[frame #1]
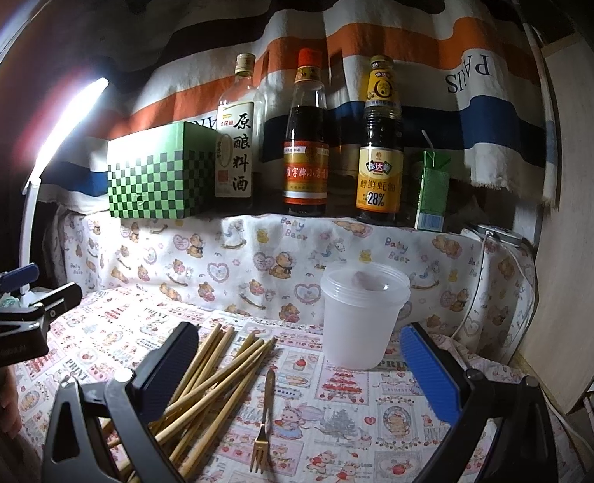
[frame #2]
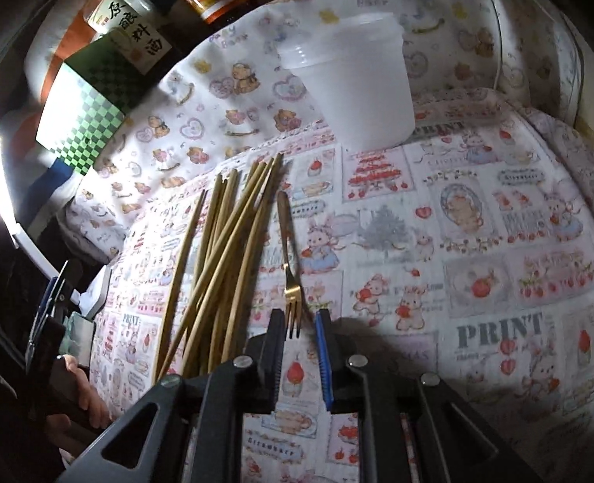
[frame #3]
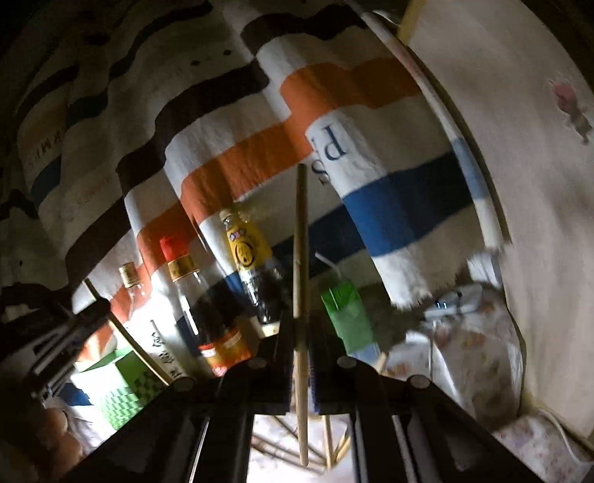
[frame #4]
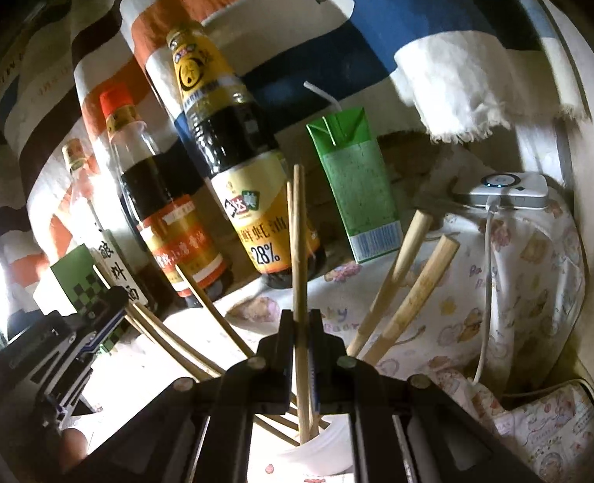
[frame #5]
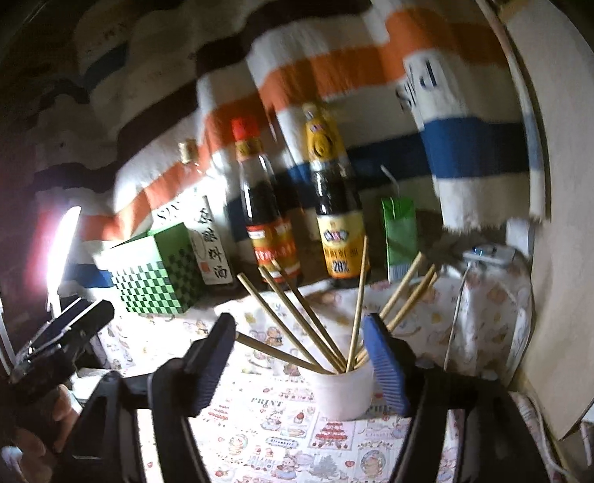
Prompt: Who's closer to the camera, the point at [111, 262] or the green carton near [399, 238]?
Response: the green carton near [399, 238]

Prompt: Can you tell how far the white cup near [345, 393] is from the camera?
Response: approx. 224 mm

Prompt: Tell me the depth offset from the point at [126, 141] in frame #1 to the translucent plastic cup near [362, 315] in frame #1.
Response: approx. -66 mm

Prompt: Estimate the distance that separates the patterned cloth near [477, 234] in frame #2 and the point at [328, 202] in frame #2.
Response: approx. 107 mm

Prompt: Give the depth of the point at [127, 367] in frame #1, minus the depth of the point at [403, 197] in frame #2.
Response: 45 mm

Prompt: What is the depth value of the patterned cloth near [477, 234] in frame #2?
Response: approx. 110 mm

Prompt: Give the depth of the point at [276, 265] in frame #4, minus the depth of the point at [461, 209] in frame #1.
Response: -160 mm

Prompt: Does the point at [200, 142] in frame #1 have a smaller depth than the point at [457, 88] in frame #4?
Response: no

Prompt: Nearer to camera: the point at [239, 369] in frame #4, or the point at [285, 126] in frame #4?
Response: the point at [239, 369] in frame #4

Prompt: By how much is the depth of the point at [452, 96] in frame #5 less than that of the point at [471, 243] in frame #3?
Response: 46 mm

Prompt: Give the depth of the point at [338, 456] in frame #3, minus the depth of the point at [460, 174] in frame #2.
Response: 40 mm

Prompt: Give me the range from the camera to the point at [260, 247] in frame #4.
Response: approx. 174 mm

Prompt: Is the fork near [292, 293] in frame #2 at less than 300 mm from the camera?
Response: yes

